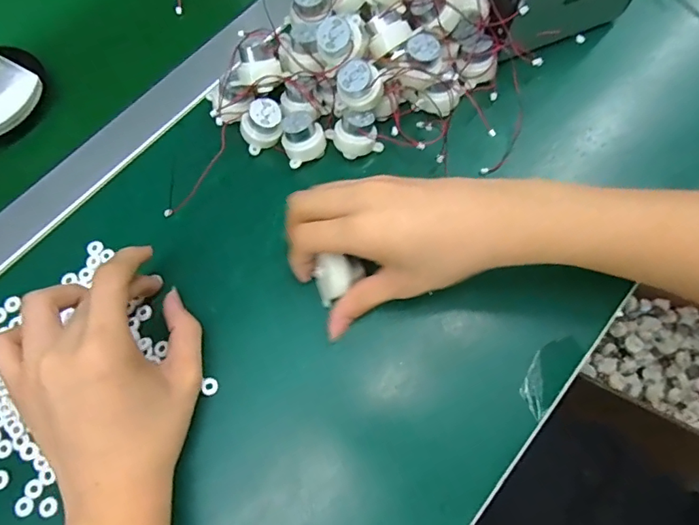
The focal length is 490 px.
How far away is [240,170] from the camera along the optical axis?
0.374 metres

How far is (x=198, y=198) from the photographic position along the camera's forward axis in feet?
1.204

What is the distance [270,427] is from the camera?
0.329 metres

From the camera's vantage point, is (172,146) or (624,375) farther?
(624,375)

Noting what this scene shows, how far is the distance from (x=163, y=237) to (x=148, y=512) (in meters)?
0.181

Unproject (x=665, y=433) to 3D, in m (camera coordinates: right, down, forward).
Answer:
(0.446, 0.240, 0.692)

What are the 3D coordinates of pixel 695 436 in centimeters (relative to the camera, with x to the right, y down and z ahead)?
(47.5, 23.8, 67.3)

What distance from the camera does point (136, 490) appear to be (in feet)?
0.844

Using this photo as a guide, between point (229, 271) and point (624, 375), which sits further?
point (624, 375)

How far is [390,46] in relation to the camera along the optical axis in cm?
35.4

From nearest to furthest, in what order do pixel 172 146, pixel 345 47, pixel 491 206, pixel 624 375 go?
pixel 491 206, pixel 345 47, pixel 172 146, pixel 624 375

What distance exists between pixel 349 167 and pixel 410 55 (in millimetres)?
90

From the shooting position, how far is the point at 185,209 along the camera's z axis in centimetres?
36.3

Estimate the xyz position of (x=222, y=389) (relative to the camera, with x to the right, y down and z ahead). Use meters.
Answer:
(-0.084, 0.084, 0.321)

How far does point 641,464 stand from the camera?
43.6 centimetres

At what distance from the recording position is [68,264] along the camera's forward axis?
35.0 centimetres

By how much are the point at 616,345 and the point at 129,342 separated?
0.987m

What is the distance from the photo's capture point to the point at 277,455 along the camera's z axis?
1.069 feet

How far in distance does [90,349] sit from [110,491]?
7.6cm

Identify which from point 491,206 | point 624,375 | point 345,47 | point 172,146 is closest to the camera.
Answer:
point 491,206

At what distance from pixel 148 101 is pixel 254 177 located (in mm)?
114

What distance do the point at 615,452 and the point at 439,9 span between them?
0.403 meters
